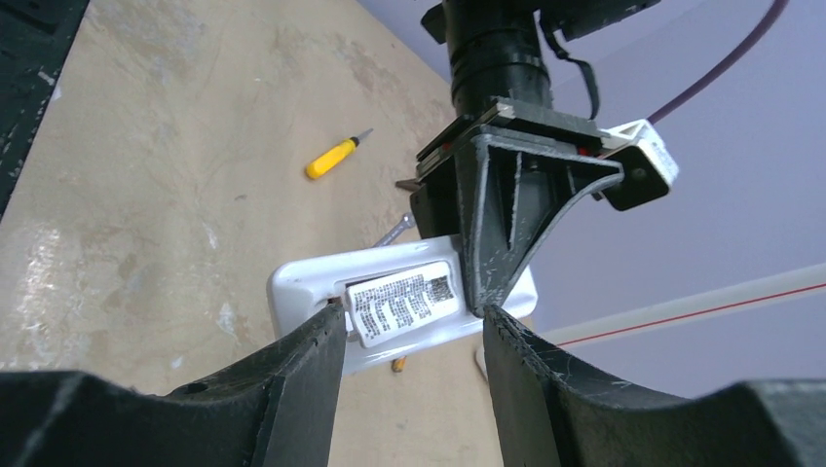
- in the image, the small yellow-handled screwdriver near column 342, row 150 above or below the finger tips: Above.
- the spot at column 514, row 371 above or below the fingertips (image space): Below.
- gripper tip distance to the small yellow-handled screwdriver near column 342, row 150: 14.6 in.
